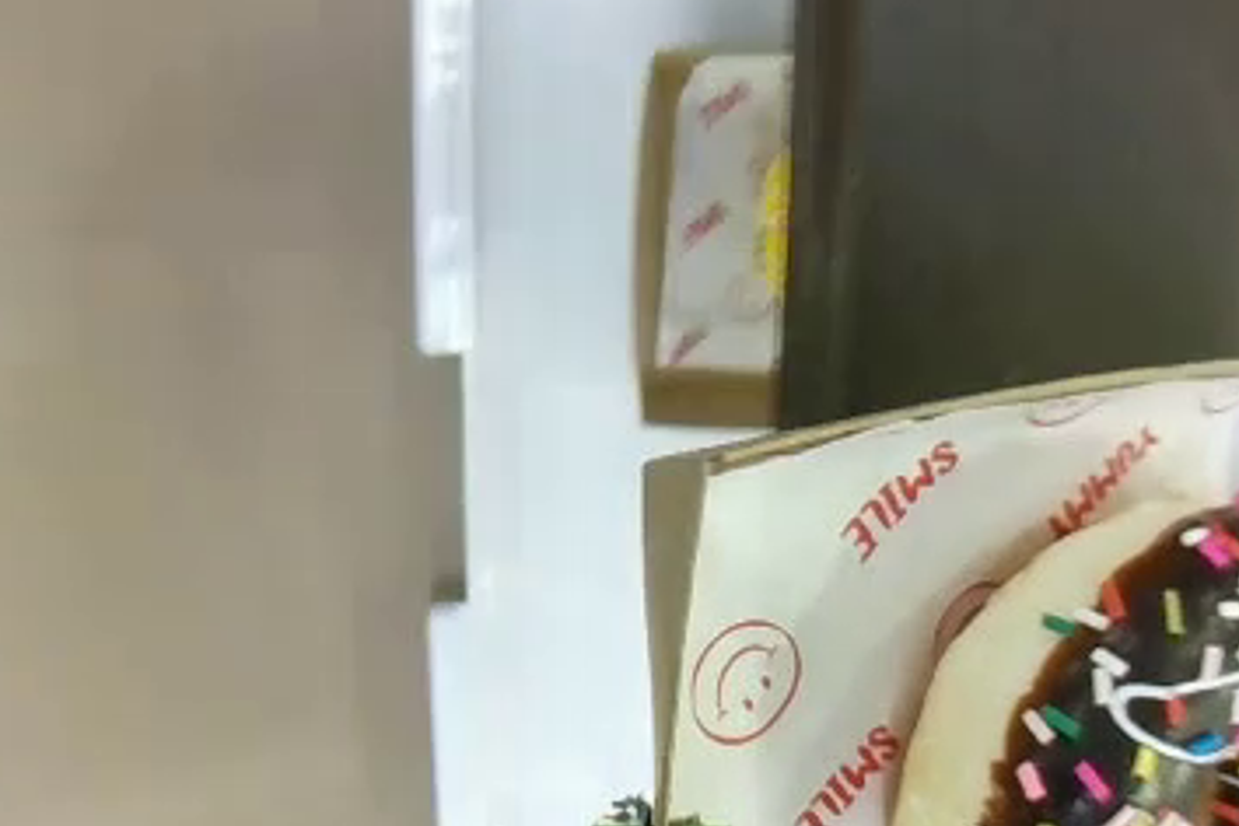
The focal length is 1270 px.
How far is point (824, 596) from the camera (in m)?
0.160
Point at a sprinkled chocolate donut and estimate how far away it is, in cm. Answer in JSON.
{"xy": [1139, 743], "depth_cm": 16.4}
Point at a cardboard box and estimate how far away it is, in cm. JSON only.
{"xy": [705, 341], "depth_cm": 46.2}
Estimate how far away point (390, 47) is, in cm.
41.7
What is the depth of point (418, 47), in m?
0.395
